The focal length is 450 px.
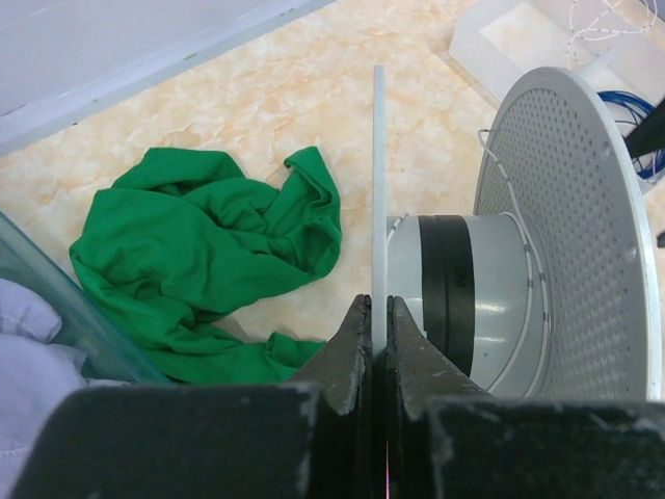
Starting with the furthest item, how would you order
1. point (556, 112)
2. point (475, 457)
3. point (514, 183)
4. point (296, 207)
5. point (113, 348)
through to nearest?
point (296, 207), point (113, 348), point (514, 183), point (556, 112), point (475, 457)

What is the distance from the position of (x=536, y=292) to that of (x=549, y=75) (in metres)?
0.08

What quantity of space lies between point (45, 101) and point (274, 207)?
28.2 cm

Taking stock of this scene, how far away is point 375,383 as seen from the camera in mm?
79

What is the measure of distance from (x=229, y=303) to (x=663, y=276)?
451mm

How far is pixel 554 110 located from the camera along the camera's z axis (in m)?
0.14

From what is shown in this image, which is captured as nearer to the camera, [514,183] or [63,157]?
[514,183]

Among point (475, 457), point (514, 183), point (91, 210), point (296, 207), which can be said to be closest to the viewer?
point (475, 457)

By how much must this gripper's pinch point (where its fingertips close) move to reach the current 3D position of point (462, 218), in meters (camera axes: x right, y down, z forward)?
(0.036, -0.032, 0.026)

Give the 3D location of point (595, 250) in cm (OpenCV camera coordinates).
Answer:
(7.3, 0.0, 11.7)

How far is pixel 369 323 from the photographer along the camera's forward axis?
4.56 inches

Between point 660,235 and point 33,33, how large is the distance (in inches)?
21.69

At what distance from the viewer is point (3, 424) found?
13.23 inches

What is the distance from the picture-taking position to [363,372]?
8.5 cm

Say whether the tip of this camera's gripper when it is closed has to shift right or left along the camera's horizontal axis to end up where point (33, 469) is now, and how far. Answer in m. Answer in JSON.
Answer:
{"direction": "left", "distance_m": 0.037}

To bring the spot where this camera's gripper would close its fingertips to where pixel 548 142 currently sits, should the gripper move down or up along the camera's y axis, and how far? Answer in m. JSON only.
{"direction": "up", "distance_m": 0.056}

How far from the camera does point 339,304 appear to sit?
43.5 centimetres

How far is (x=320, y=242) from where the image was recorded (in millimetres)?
436

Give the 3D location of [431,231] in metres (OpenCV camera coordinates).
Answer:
(0.038, -0.007, 0.167)

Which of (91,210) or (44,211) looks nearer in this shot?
(91,210)

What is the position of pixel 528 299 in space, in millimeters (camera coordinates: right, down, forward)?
(69, 18, 151)

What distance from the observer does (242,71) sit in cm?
53.3

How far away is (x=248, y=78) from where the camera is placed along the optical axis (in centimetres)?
53.0

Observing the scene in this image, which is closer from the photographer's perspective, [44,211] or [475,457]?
[475,457]

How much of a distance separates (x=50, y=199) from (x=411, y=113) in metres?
0.39

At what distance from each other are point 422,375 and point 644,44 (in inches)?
24.74

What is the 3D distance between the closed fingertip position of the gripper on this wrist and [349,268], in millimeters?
301
